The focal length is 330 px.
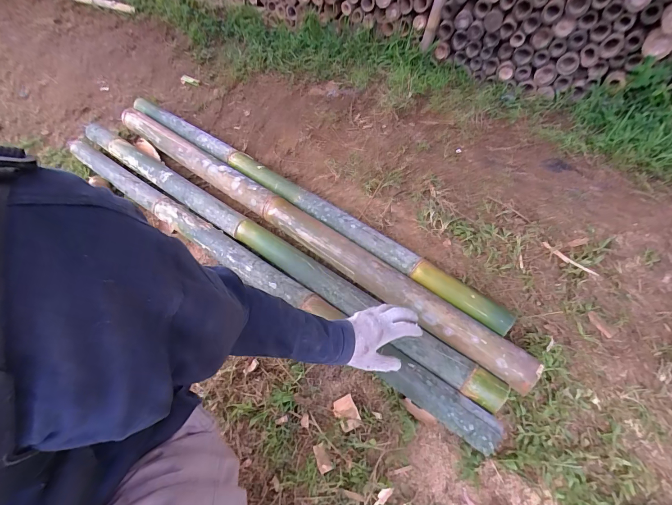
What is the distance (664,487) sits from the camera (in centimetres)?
55.8

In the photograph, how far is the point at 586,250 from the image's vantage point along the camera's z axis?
84.1cm

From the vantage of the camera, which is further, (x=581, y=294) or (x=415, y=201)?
(x=415, y=201)

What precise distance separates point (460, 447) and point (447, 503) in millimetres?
94

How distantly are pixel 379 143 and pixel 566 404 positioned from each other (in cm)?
87.0

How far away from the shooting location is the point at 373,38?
1440 mm

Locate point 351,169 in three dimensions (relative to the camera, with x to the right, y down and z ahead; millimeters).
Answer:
(51, -272, 1070)

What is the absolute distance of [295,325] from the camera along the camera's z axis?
19.89 inches

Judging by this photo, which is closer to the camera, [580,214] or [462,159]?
[580,214]

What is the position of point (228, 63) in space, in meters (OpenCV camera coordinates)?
(-0.510, -0.893, 1.545)

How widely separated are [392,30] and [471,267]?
117.9 centimetres

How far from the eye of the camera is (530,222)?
0.897 metres

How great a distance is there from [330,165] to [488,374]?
2.488 feet

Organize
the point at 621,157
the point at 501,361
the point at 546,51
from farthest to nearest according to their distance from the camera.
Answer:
the point at 546,51
the point at 621,157
the point at 501,361

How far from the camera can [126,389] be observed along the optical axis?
19.2cm

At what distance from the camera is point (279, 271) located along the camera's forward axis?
0.801 m

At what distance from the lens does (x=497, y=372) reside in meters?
0.632

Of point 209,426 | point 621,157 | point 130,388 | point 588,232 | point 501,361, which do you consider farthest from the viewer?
point 621,157

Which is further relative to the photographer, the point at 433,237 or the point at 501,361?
the point at 433,237

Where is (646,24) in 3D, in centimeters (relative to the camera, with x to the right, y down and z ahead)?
(98.1, -71.9, 103.3)

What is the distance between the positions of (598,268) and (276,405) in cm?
82.9

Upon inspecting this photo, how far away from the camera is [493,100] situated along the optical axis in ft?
4.037

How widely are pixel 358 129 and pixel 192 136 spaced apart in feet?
1.926
